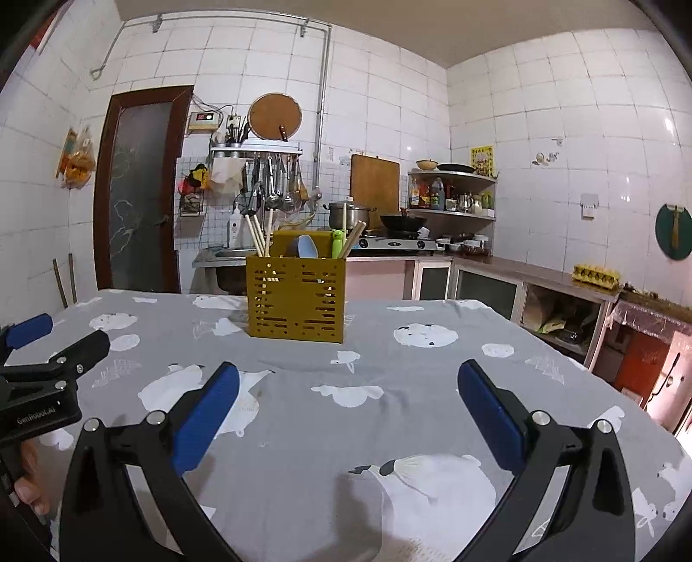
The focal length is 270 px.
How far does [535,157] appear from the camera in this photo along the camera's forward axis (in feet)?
4.783

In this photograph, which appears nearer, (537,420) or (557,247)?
(537,420)

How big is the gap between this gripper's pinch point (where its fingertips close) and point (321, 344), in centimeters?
26.9

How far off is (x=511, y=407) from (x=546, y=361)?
362 mm

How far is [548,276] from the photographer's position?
45.03 inches

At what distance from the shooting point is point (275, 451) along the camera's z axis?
0.184 m

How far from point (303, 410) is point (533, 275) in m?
1.407

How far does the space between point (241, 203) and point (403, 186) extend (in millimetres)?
1283

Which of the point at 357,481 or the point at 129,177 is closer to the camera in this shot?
the point at 357,481

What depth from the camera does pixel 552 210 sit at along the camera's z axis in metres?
1.416

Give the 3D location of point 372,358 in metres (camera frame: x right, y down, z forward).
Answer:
(0.035, 0.102, 0.354)

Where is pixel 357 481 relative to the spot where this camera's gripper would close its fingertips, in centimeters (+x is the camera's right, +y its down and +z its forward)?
(0.7, 11.2, 3.0)

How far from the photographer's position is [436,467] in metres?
0.169

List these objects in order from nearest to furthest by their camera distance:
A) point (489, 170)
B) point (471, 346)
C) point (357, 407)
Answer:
point (357, 407), point (471, 346), point (489, 170)

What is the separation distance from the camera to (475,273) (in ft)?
4.975

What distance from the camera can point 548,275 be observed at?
1203 mm

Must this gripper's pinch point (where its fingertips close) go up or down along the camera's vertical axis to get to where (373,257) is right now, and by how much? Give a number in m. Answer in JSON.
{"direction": "up", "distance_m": 0.171}

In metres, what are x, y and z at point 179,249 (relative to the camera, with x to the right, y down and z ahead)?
(-1.060, -0.217, 1.435)

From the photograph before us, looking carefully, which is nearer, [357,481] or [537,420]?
[537,420]

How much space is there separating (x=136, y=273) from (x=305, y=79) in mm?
1781

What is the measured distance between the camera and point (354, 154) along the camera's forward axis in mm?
1807

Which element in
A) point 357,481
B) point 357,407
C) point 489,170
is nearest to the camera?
point 357,481

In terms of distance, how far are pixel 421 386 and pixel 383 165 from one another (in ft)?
6.357

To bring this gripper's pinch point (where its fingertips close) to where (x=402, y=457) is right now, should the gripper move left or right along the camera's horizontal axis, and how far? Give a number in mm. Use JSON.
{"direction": "right", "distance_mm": 45}

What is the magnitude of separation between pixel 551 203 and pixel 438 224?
103.0cm

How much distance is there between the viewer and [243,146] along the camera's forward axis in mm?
1390

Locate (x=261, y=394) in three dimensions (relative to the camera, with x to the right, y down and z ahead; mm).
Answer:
(-92, 119, 259)
